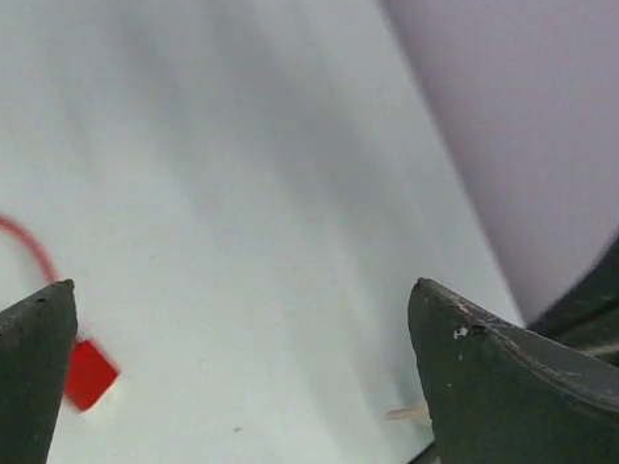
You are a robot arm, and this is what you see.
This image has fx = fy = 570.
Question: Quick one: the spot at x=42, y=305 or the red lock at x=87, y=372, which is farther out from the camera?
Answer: red lock at x=87, y=372

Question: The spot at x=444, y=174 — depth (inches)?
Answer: 30.1

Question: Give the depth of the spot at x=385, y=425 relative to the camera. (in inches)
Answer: 20.7

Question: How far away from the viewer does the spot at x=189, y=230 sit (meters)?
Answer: 0.445

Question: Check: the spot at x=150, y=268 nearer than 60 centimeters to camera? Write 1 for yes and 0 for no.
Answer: 1

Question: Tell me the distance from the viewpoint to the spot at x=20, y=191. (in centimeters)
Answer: 35.7

